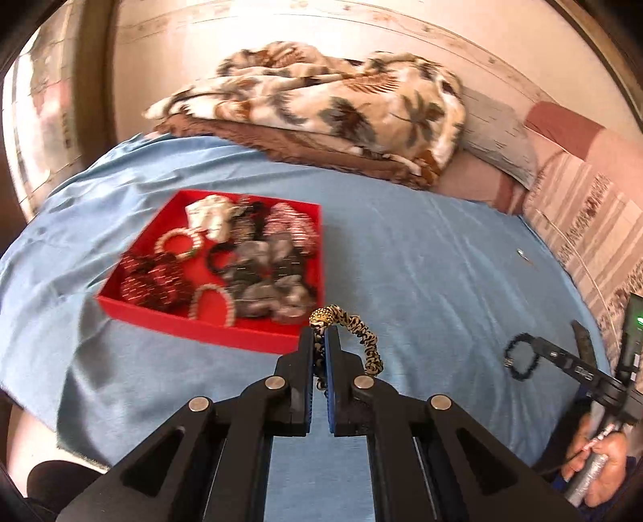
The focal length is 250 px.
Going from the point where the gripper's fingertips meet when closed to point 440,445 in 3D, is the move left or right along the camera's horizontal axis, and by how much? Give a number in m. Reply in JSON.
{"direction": "right", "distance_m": 0.034}

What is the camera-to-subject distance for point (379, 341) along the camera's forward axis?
25.4 centimetres

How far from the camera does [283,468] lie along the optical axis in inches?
5.80

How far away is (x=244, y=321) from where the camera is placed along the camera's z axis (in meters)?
0.236

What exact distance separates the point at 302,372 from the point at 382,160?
0.611 m

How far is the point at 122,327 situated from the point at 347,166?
0.584 m

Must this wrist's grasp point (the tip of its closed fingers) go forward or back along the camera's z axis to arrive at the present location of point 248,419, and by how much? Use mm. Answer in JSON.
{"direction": "back", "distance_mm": 69}

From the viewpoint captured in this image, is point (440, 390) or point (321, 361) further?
point (440, 390)

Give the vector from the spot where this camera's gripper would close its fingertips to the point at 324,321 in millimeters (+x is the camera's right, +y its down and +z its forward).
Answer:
(3, -6, 2)

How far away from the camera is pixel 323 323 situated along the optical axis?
13.1 centimetres

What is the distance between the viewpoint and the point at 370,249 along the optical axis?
376mm

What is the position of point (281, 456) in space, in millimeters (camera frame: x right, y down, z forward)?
(-31, 150, 154)

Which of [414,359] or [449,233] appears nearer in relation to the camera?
[414,359]

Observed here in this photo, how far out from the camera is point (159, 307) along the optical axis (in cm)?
20.3

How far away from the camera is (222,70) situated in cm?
58.2

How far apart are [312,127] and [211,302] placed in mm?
468

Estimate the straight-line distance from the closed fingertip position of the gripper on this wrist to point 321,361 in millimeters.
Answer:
21

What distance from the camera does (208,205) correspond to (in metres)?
0.297

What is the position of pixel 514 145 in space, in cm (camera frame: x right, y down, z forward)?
(61.4, -39.0, 52.2)

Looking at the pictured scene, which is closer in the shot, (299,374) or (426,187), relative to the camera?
(299,374)

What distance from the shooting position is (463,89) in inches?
22.45

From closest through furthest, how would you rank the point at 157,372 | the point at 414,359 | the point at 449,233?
the point at 157,372, the point at 414,359, the point at 449,233

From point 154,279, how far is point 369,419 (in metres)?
0.243

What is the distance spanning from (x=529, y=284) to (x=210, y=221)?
24.01 inches

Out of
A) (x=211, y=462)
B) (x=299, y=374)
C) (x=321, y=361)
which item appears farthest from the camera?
(x=321, y=361)

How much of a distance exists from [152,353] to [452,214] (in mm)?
636

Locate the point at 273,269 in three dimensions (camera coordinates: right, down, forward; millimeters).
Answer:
(-47, 0, 248)
